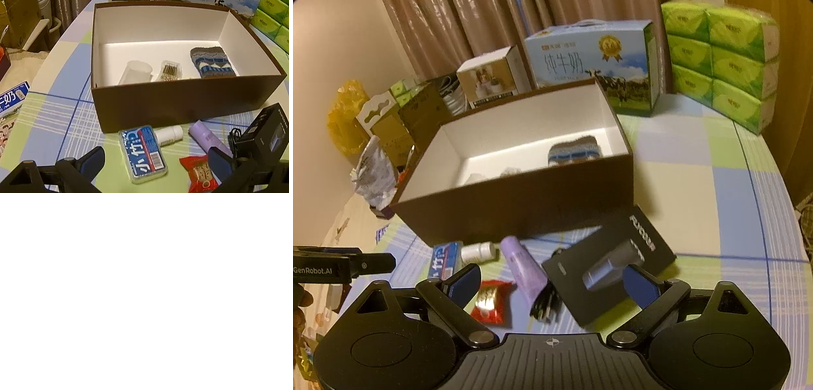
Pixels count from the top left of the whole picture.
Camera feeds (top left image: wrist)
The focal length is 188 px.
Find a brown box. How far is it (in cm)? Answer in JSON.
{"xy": [181, 104], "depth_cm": 28.3}
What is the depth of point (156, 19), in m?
0.408
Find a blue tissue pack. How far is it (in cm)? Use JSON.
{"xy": [143, 154], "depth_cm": 26.6}
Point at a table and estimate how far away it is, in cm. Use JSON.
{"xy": [61, 120], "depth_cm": 31.0}
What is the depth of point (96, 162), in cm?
12.2
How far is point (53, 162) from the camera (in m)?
0.262
